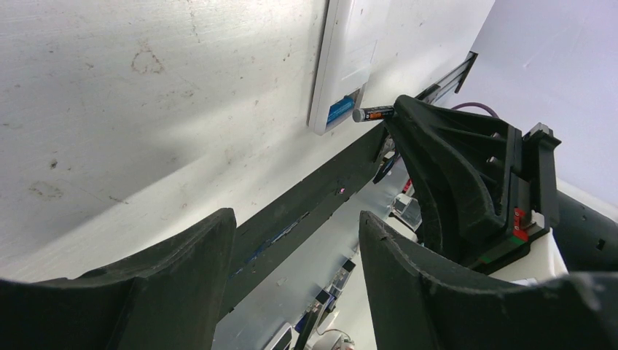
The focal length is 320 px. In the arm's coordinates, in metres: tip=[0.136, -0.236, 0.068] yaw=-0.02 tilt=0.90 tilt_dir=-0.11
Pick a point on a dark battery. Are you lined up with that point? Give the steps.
Dark battery: at (364, 114)
Where the gripper would land if lowered vertically: (209, 151)
Offset right in the image ≈ 0.102 m
Offset up in the image ≈ -0.026 m, after correcting for the viewing angle (in raw pixels, the point is above the landing spot)
Image right, in the arm's axes = (cos(yaw), sin(yaw)) = (cos(-0.02), sin(-0.02)) = (1.000, -0.020)
Image up, in the arm's axes = (-sin(yaw), cos(yaw)) = (0.020, 1.000)
Move = offset right · image right + offset up · image up = 0.102 · (1.000, -0.020) + (-0.026) · (0.020, 1.000) = (0.101, -0.028) m
New position = tip + move = (0.136, -0.236) + (0.101, -0.028) = (0.237, -0.264) m
Length of the move = √(0.101² + (-0.028)²) = 0.105 m
Lined up (within 0.02 m)? 0.105 ≥ 0.02, so no
